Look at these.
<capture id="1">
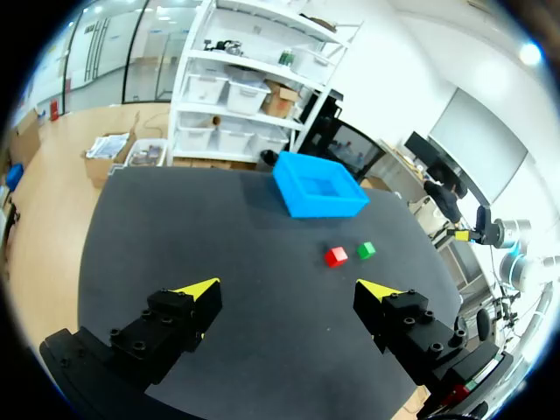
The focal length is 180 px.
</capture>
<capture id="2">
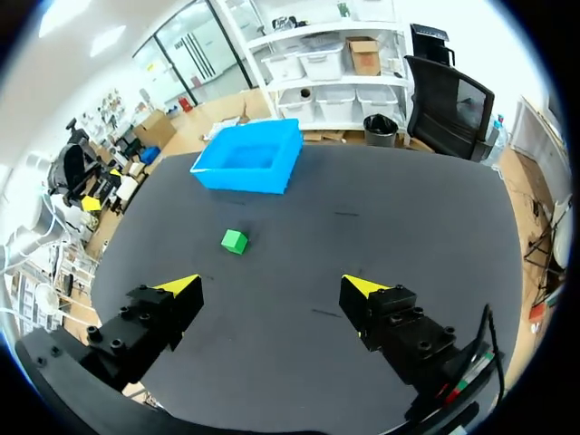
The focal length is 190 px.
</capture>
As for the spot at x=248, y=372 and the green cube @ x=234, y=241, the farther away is the green cube @ x=234, y=241.
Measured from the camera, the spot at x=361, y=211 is 295 mm away.
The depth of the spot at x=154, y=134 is 2351 mm.
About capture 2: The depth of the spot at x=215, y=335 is 251 mm.
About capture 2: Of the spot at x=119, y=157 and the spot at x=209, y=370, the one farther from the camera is the spot at x=119, y=157.
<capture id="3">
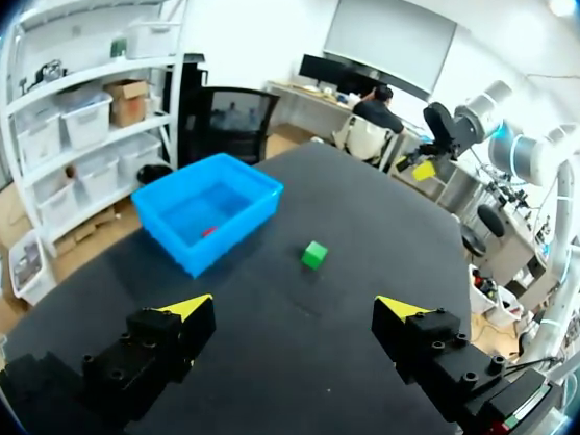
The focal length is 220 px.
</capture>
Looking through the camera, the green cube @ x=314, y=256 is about 357 mm away.
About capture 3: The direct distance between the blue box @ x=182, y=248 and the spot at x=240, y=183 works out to 233 mm.
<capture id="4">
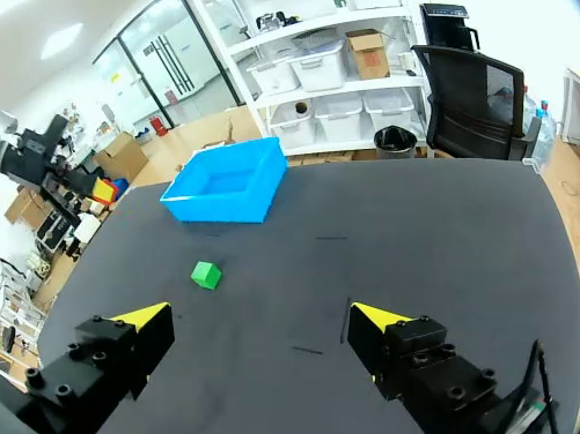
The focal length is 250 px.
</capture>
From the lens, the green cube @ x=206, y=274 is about 335 mm away.
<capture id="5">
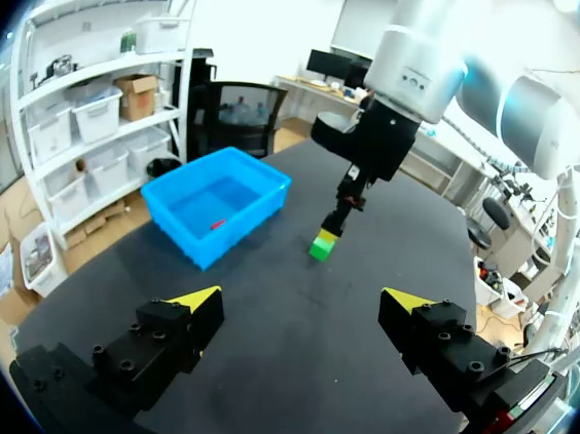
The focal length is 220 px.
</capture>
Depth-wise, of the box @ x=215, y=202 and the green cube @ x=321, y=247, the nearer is the green cube.
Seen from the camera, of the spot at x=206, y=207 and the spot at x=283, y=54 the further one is the spot at x=283, y=54.
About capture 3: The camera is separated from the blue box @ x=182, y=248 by 252 mm.
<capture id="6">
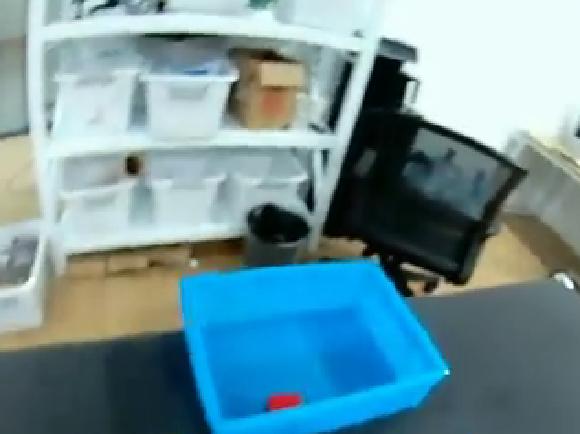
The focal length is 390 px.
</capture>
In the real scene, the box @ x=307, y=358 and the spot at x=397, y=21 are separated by 1911 mm, point to point.
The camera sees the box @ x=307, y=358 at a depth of 397 mm.
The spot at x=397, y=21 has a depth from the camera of 1792 mm.
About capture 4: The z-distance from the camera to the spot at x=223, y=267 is 373 mm.
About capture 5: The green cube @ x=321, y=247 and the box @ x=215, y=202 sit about 224 mm from each other.
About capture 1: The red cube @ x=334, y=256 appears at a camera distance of 349 mm.
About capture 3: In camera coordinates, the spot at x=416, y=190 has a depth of 2793 mm.
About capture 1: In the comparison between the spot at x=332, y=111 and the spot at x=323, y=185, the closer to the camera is the spot at x=323, y=185.
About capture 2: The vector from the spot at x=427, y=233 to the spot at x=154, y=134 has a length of 3285 mm.
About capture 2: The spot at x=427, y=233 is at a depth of 232 mm.
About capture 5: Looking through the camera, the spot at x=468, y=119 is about 1944 mm away.
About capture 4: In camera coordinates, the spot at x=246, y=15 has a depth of 1207 mm.
